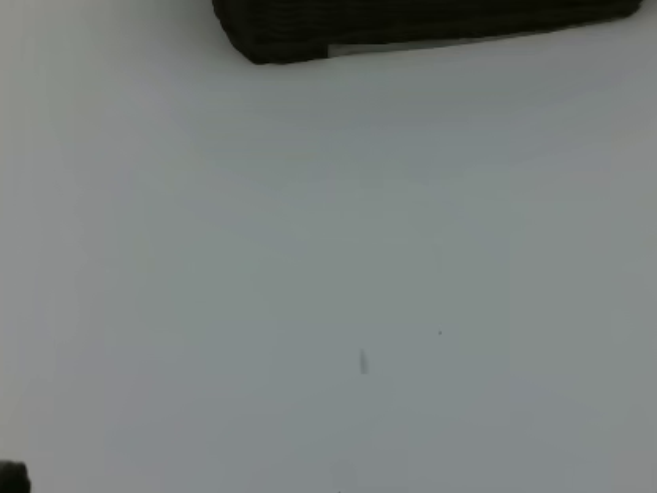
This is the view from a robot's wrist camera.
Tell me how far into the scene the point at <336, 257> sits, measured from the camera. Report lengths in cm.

Looks like 47.8cm.

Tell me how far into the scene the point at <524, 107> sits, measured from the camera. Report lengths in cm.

Looks like 54.2cm.

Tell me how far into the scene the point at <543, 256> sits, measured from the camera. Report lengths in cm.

Looks like 47.6cm.

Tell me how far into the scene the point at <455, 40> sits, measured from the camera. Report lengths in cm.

Looks like 57.5cm.

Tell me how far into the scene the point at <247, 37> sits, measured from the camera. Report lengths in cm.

Looks like 54.8cm.

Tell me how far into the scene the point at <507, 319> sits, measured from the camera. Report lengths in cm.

Looks like 45.3cm.

